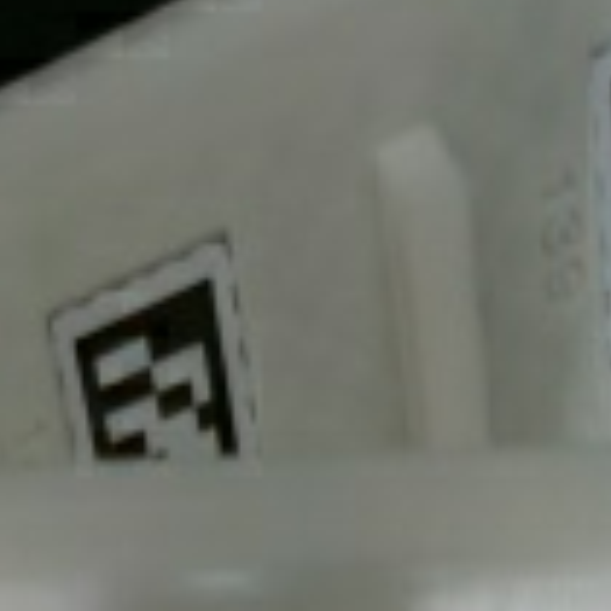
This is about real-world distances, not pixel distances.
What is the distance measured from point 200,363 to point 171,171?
0.016 meters

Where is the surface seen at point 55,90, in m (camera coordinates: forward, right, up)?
(0.121, -0.033, 0.016)

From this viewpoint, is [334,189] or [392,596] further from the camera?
[334,189]

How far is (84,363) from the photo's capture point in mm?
125

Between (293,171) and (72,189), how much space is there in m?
0.030

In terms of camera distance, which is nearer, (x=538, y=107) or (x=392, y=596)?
(x=392, y=596)

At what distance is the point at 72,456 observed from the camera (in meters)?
0.127

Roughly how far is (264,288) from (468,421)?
0.096ft

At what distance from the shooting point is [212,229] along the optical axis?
4.89 inches

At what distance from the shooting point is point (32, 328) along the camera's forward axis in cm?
12.3

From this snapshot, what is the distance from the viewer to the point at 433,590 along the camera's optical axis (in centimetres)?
7.4

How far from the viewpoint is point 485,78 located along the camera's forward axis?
0.410 feet

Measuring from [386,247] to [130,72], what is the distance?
3.7 centimetres

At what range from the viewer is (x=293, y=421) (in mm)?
130

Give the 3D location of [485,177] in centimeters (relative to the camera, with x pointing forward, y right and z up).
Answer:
(12.7, 2.4, 0.9)

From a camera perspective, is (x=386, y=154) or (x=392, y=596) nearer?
(x=392, y=596)

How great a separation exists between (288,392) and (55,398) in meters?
0.033

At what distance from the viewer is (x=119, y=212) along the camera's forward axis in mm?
122

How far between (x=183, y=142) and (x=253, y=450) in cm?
2.7

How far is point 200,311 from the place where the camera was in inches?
4.97

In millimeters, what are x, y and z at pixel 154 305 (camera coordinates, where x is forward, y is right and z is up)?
(125, -21, 0)
